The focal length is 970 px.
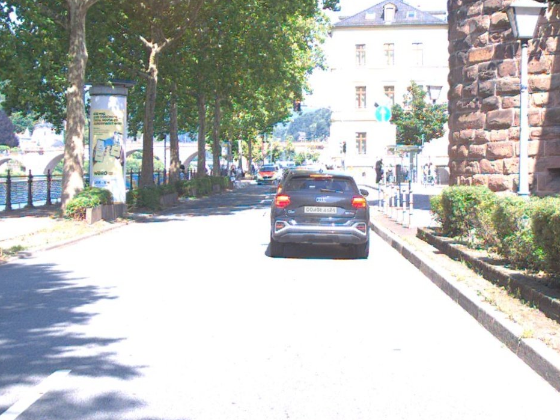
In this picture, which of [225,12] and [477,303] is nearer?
[477,303]

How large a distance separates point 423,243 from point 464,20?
37.4 feet

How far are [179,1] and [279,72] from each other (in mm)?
15046

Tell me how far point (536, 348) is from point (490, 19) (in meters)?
20.1

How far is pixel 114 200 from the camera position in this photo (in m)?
32.6

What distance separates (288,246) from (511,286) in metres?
6.67

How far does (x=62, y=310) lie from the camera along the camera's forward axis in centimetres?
1101

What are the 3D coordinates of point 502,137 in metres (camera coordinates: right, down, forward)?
(6.12, -1.90, 26.45)

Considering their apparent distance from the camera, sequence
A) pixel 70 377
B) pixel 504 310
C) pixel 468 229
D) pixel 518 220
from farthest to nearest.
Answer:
pixel 468 229, pixel 518 220, pixel 504 310, pixel 70 377

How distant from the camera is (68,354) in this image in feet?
27.0

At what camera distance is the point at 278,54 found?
167 feet

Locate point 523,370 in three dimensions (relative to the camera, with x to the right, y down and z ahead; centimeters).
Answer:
(191, 120, 760)

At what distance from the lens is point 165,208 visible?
1447 inches

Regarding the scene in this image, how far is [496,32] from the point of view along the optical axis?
26507 millimetres

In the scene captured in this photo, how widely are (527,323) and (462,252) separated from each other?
6296 mm

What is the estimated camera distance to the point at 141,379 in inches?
288

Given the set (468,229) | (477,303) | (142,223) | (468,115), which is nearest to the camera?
(477,303)

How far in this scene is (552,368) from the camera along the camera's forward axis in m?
7.40

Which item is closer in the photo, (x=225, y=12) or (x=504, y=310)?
(x=504, y=310)

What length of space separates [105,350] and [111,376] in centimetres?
118

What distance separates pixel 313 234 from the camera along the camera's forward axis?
16.6m

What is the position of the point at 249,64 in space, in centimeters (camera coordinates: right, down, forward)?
(-199, -919, 6407)

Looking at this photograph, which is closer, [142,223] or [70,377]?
[70,377]
